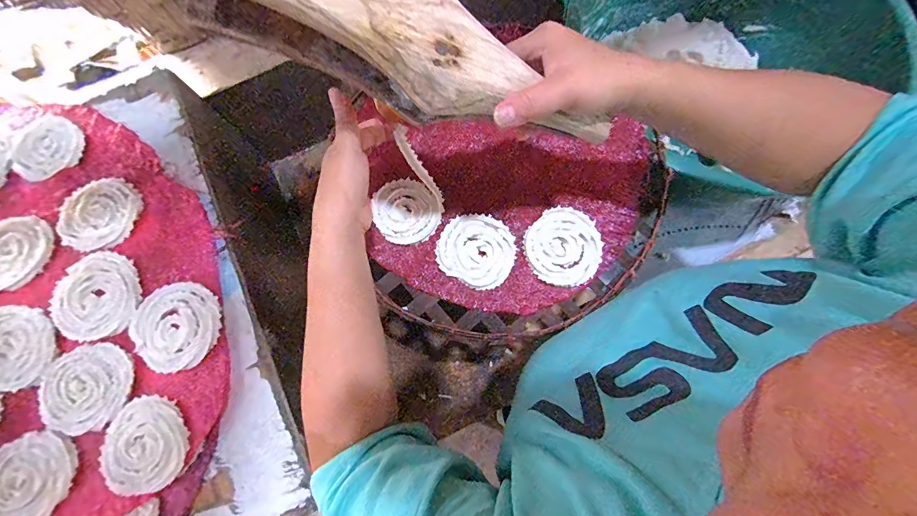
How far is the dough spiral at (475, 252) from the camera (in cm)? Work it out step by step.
Endpoints: (434, 252), (516, 252)
Physical size: about 8.8 cm
Size in the image = 516 - 434 = 82 px
Focal length: about 390 px
Depth = focal length * physical size / size in the image = 390 * 8.8 / 82 = 41.9 cm
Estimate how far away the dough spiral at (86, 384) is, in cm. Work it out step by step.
Endpoints: (38, 390), (131, 390)
Physical size: about 8.6 cm
Size in the image = 131 - 38 = 93 px
Depth = focal length * physical size / size in the image = 390 * 8.6 / 93 = 36.1 cm
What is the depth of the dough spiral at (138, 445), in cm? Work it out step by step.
Endpoints: (145, 394), (145, 494)
Physical size: about 8.9 cm
Size in the image = 494 - 394 = 100 px
Depth = focal length * physical size / size in the image = 390 * 8.9 / 100 = 34.7 cm
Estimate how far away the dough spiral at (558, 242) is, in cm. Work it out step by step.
Endpoints: (523, 242), (604, 243)
Physical size: about 8.7 cm
Size in the image = sqrt((604 - 523)^2 + (243 - 242)^2) = 81 px
Depth = focal length * physical size / size in the image = 390 * 8.7 / 81 = 41.9 cm
